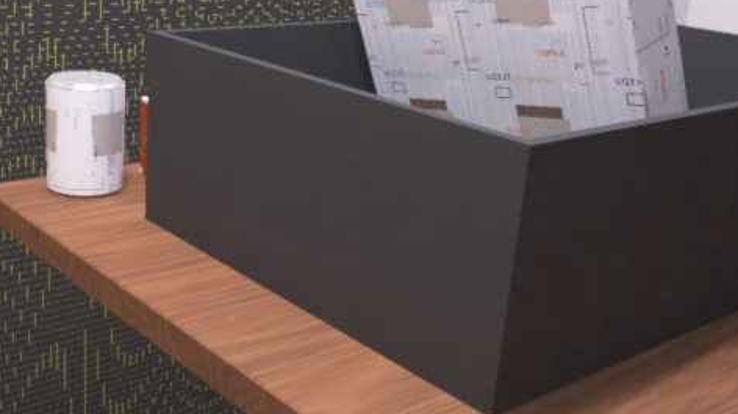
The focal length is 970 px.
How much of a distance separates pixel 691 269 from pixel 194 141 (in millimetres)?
387

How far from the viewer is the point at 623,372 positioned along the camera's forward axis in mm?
675

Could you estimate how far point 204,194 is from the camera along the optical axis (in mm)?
788

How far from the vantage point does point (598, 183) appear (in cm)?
60.3

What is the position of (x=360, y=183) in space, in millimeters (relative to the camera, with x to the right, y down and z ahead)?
(-6, -16, 649)

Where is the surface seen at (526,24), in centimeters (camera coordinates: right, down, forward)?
(12.4, -14.6, 79.1)

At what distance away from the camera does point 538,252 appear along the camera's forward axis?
0.581 metres

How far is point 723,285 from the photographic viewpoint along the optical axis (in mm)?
764

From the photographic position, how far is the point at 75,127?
0.873 metres

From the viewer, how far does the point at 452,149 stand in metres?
0.585

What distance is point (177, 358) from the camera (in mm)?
679

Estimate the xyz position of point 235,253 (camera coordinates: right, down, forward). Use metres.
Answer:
(-0.106, 0.037, 0.768)

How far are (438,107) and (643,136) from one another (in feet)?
1.003

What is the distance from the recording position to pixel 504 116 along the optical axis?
2.800 ft

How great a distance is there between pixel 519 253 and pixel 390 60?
397mm
